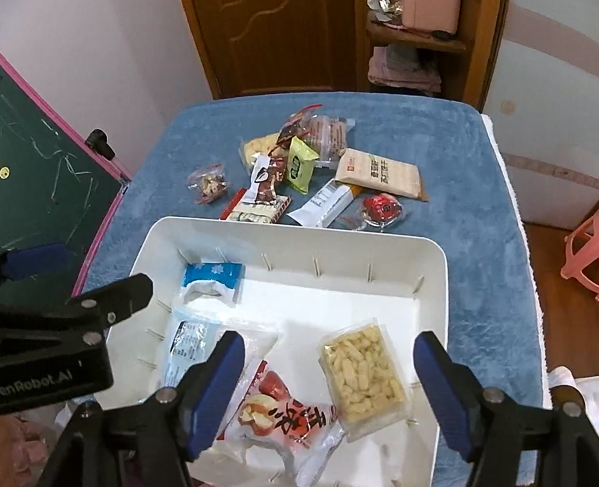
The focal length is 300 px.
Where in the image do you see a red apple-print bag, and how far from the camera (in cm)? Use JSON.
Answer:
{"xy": [287, 425], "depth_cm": 21.3}

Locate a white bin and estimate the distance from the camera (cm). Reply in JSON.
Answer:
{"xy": [442, 292], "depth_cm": 22.7}

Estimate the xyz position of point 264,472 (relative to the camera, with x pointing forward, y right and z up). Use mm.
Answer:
(221, -40, -219)

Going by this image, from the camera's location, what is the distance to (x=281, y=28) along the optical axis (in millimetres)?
1159

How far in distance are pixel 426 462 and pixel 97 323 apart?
9.17 inches

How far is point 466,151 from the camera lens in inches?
16.41

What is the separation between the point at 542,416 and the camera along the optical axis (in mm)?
57

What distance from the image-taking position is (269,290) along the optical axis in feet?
1.102

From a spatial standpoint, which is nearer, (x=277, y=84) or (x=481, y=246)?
(x=481, y=246)

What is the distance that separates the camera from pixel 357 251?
0.926 feet

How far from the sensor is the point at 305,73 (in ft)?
4.503

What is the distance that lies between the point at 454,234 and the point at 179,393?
354 millimetres

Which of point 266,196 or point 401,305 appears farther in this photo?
point 266,196

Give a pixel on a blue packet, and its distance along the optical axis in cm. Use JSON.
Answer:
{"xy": [212, 280], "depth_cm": 33.3}

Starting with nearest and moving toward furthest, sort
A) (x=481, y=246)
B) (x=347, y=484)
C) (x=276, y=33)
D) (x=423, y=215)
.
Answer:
(x=347, y=484) < (x=481, y=246) < (x=423, y=215) < (x=276, y=33)

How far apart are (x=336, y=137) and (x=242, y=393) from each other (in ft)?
1.179

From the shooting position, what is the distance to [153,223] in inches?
17.10

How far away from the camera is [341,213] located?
383mm

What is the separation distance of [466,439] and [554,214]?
1.406 m

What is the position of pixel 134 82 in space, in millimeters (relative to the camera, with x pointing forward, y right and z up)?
(957, -699, 666)
